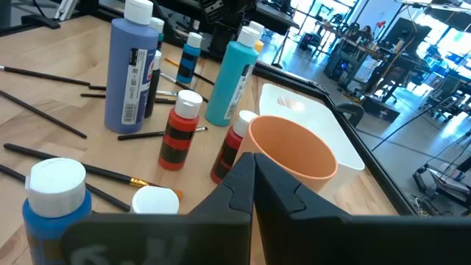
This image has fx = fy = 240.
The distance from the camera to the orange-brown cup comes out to 8.5 inches.
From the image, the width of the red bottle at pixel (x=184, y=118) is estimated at 1.2 inches.
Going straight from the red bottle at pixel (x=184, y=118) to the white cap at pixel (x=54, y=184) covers 5.8 inches.
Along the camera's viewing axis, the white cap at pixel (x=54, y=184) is 4.9 inches out.
